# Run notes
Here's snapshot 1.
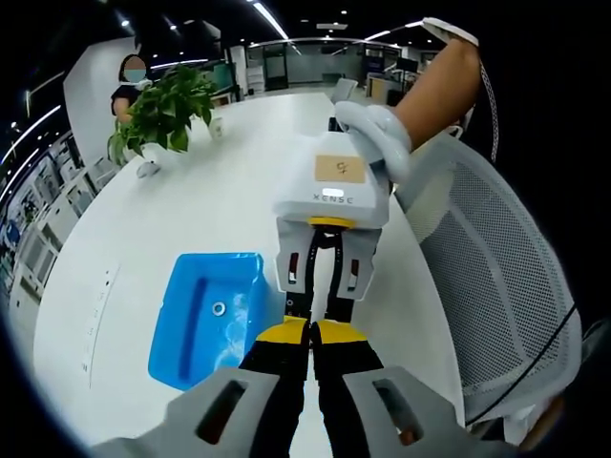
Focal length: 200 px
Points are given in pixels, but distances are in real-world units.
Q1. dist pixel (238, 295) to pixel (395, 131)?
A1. Straight line: 248 mm.

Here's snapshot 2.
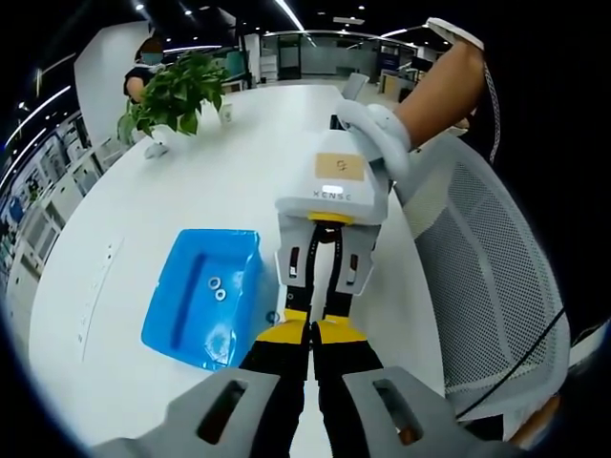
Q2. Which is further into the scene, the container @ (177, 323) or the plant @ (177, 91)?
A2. the plant

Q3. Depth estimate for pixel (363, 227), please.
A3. It's about 158 mm away.

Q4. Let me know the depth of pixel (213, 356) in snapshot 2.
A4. I'd say 181 mm.

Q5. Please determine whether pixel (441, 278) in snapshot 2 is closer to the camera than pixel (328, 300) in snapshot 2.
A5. no

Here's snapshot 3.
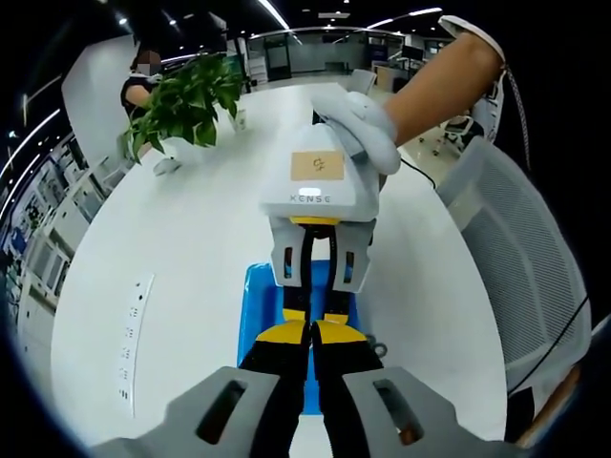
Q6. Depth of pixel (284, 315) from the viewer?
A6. 168 mm, roughly.

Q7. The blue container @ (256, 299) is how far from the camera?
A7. Roughly 229 mm from the viewpoint.

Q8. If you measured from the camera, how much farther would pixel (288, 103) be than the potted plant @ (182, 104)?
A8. Roughly 557 mm.

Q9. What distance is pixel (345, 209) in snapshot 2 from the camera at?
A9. About 102 mm.

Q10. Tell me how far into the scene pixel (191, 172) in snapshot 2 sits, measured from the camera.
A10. 447 mm from the camera.

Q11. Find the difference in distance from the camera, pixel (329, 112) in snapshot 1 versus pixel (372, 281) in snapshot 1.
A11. My estimate is 602 mm.

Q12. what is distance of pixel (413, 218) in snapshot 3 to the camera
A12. 328 mm from the camera.

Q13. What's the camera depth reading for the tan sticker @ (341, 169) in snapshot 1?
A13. 96 mm or so.

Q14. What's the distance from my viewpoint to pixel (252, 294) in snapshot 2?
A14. Close to 225 mm.

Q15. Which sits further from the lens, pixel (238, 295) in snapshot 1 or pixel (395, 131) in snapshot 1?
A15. Pixel (238, 295) in snapshot 1 is the more distant one.

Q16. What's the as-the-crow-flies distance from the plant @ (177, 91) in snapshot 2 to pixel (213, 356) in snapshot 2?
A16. About 590 mm.

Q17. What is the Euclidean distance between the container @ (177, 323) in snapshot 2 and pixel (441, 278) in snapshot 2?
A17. They're about 399 mm apart.

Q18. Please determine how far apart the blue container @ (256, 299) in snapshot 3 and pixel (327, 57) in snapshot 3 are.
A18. Approximately 7011 mm.

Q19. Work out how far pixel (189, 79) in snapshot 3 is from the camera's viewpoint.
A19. Depth: 362 mm.

